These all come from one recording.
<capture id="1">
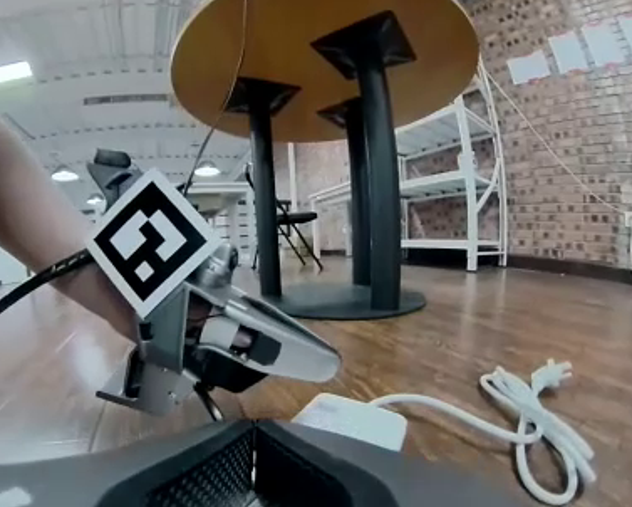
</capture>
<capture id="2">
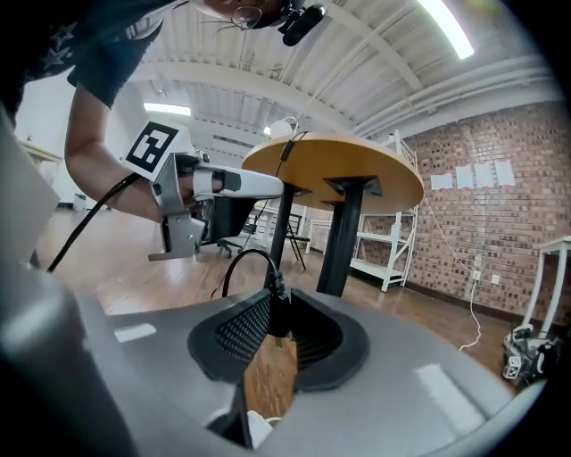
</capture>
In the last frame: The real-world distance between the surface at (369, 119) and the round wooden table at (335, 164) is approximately 216.0 centimeters.
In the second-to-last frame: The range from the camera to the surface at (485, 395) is 24.6 centimeters.
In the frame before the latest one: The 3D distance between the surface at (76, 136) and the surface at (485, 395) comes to 565.5 centimeters.
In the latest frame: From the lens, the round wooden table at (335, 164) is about 37.6 centimeters away.
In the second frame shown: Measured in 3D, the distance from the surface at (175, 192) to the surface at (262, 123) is 338.0 centimeters.
